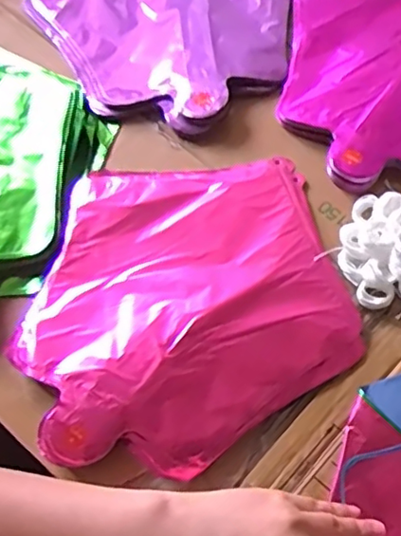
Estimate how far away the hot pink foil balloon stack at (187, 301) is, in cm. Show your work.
Edge pixels: (8, 349), (365, 349)
Actual size: about 26.1 cm
Size in the image = 365 - 8 = 357 px
Focal length: about 590 px
Depth = focal length * actual size / size in the image = 590 * 26.1 / 357 = 43.1 cm
